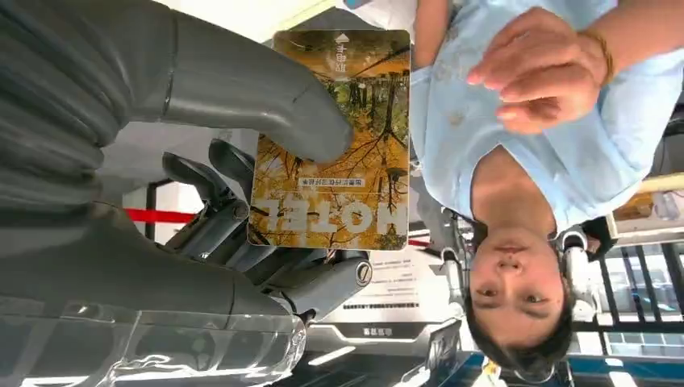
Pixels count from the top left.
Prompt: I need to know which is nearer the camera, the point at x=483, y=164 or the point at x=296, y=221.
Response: The point at x=296, y=221.

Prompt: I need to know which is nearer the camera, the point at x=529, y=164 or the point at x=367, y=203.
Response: The point at x=367, y=203.

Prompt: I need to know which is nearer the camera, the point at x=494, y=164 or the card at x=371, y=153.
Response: The card at x=371, y=153.

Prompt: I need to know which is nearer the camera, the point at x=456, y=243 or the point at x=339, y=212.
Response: The point at x=339, y=212.

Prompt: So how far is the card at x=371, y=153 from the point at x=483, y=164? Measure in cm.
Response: 58 cm.

